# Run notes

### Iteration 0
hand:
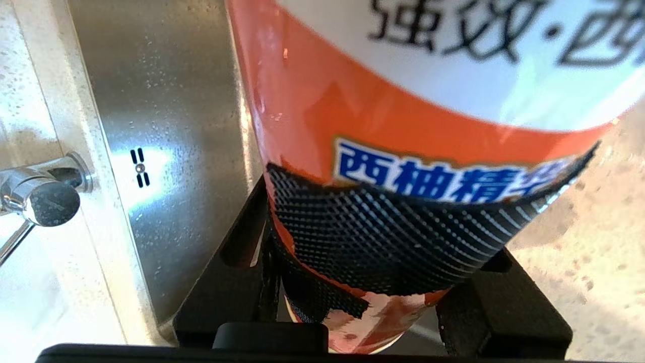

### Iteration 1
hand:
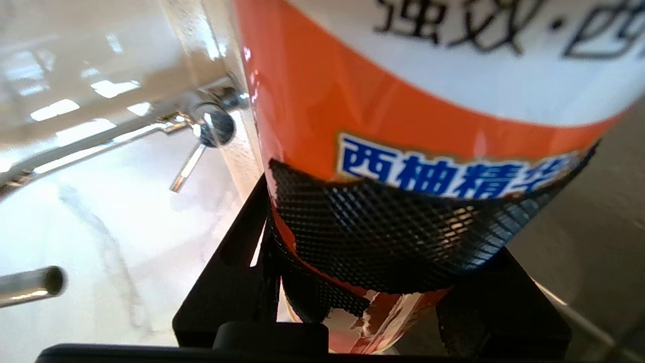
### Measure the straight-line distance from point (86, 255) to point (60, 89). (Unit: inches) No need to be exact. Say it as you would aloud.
ten inches

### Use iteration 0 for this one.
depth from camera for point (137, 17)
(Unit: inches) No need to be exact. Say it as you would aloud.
fourteen inches

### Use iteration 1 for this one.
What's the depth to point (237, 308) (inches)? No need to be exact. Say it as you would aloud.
three inches

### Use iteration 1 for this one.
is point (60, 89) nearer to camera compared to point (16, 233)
yes

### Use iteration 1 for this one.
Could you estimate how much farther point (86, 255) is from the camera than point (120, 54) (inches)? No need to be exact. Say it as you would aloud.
five inches

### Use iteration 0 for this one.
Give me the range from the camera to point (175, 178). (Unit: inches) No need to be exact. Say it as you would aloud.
seventeen inches

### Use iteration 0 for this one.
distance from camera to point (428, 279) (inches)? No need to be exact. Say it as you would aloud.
three inches

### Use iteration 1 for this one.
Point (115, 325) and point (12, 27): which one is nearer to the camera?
point (12, 27)

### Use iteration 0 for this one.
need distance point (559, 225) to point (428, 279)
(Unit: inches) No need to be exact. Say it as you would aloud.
four inches

